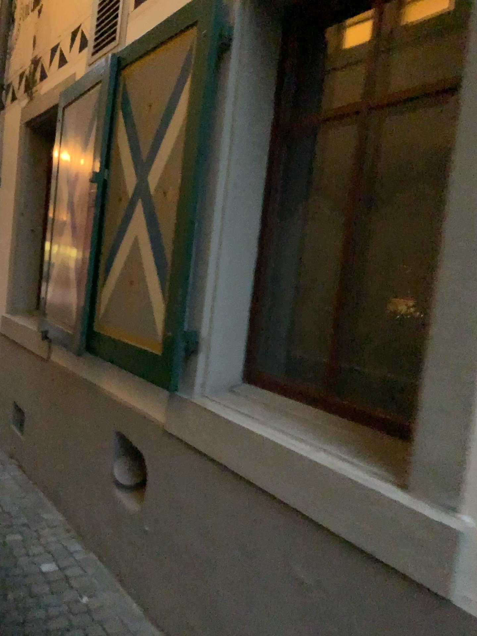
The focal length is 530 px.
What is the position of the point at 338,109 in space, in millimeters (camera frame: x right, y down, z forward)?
(359, -723, 1894)

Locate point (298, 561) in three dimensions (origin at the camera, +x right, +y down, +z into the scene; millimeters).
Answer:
(167, 692, 1461)

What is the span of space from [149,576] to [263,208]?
5.10 feet

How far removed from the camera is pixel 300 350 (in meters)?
1.89

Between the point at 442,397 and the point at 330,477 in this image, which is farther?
the point at 330,477

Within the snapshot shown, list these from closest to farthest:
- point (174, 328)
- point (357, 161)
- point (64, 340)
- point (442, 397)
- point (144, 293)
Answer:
point (442, 397)
point (357, 161)
point (174, 328)
point (144, 293)
point (64, 340)

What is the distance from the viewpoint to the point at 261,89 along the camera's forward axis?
201cm

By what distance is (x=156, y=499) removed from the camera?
2.13 metres

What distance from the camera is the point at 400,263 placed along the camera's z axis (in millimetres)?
1578

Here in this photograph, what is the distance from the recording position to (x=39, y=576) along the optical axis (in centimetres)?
232

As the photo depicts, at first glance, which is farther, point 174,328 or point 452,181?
point 174,328

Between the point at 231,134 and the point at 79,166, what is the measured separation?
58.5 inches

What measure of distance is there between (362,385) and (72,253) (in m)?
2.00

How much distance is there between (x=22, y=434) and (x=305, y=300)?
277 cm

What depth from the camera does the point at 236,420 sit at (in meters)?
1.73

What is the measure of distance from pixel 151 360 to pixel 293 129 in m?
1.07

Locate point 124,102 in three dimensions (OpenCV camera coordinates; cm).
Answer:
(-54, -100, 252)

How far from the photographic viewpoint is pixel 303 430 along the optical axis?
5.27ft

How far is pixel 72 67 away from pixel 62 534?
9.12ft

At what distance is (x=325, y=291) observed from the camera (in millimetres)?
1817

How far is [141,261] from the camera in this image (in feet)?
7.40

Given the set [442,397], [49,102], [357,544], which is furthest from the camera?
[49,102]
